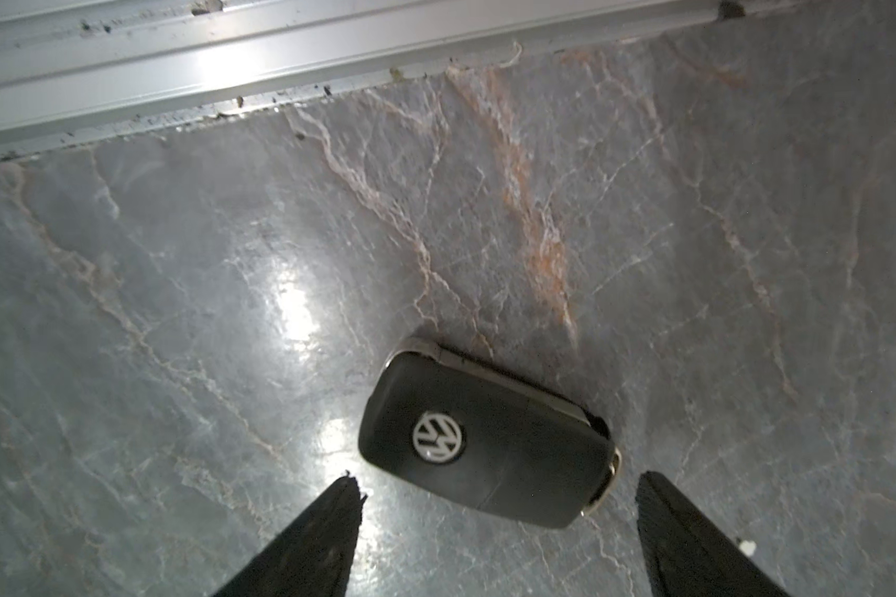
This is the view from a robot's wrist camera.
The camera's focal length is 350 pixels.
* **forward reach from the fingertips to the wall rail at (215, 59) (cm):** 3.9
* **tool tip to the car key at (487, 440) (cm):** 2.0
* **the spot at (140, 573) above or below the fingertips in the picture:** below
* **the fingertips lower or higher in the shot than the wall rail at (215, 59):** lower
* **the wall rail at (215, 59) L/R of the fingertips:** left
